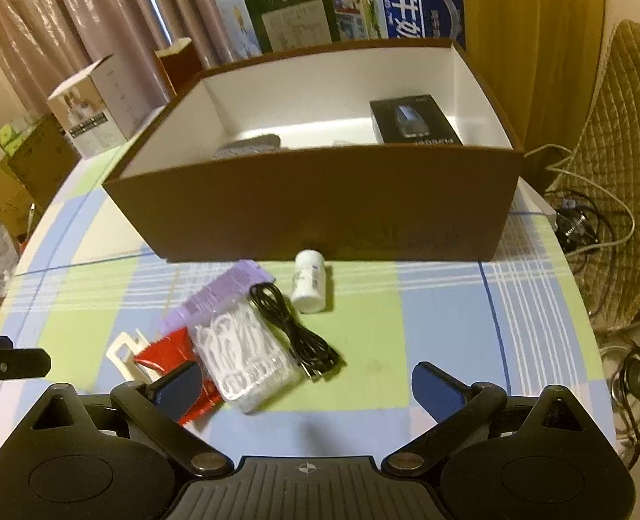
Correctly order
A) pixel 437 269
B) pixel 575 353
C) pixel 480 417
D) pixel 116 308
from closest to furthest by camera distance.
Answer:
pixel 480 417, pixel 575 353, pixel 437 269, pixel 116 308

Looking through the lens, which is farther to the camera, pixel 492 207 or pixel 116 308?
pixel 116 308

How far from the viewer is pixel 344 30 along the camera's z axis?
1.780 feet

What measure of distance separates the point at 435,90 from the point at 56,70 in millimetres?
1810

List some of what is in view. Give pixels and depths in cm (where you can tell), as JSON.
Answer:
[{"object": "black cable", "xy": [294, 327]}, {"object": "purple tube", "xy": [214, 295], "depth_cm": 28.0}, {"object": "red sachet", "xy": [169, 355], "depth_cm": 22.6}, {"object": "small white bottle", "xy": [307, 281], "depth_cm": 26.1}, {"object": "brown box", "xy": [317, 207], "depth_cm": 24.8}, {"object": "black carton", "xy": [413, 120], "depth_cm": 33.3}]

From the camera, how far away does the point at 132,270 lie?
1.156 feet

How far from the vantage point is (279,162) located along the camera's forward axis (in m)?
0.217

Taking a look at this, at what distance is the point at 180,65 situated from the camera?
0.483 metres

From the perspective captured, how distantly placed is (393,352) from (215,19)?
1469 millimetres

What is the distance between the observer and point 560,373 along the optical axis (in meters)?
0.193

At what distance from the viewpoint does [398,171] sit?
20.8 centimetres

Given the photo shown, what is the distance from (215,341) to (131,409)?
17.9 centimetres

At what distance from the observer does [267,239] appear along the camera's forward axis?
28.9 centimetres

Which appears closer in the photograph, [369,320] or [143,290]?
[369,320]

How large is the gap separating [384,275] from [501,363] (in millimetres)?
121

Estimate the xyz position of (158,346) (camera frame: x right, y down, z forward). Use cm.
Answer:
(-12.5, 6.6, 23.3)

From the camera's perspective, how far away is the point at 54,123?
3.362 feet

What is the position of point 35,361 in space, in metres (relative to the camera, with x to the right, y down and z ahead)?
(-0.172, 0.058, 0.141)
